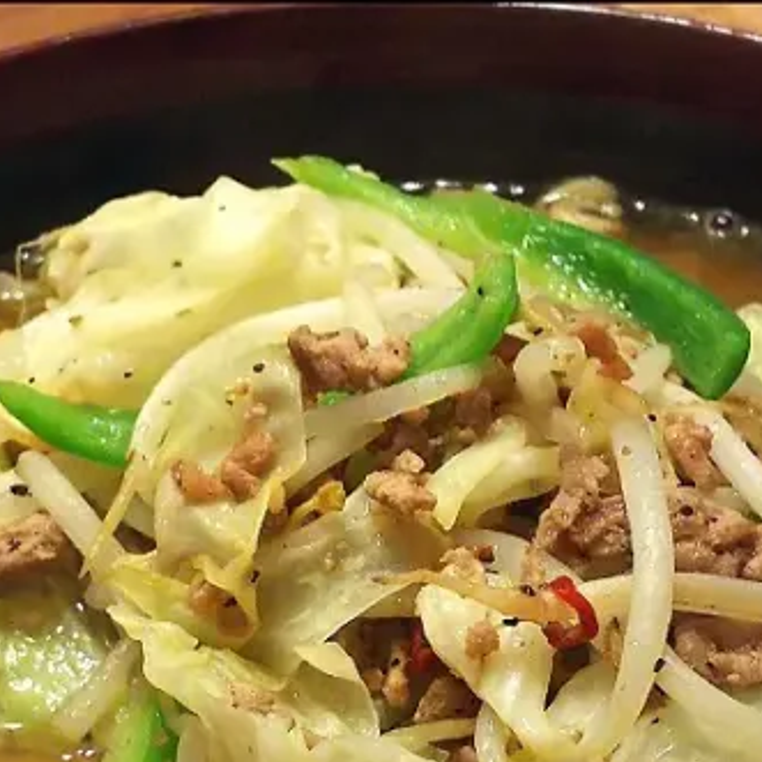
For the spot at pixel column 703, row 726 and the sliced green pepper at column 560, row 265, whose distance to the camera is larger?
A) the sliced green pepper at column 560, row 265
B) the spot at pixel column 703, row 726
A
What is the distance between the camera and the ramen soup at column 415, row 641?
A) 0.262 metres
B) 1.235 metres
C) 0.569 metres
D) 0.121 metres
A
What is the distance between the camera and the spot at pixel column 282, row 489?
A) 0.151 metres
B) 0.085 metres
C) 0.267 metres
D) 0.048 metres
C
